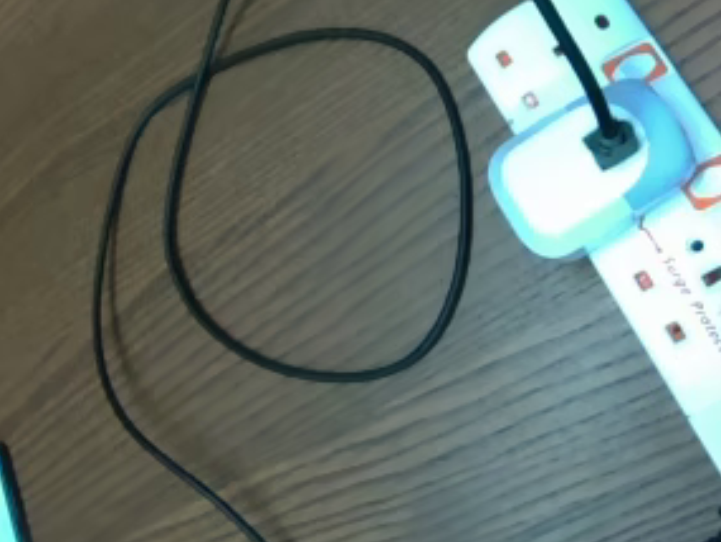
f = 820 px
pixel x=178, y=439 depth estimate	43.4 cm
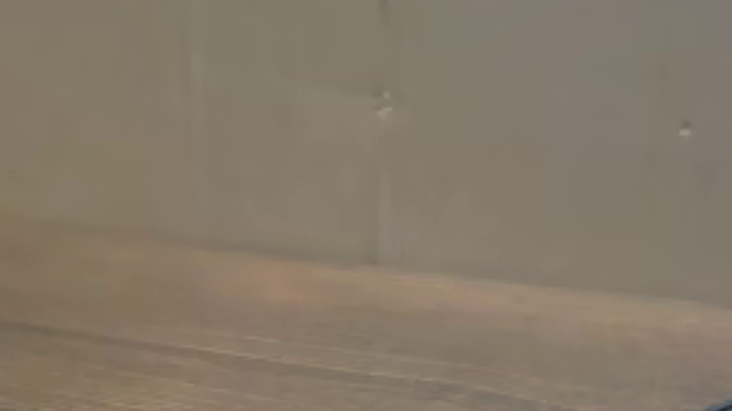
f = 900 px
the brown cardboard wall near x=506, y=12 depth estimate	59.3 cm
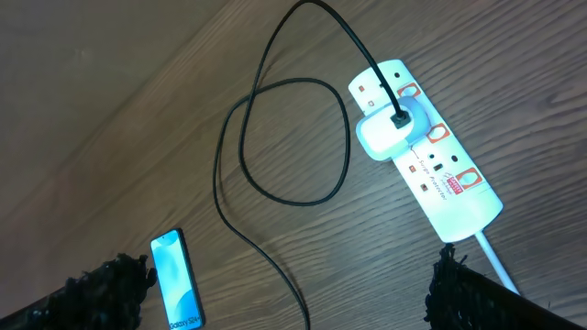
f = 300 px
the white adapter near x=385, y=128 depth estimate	29.6 cm
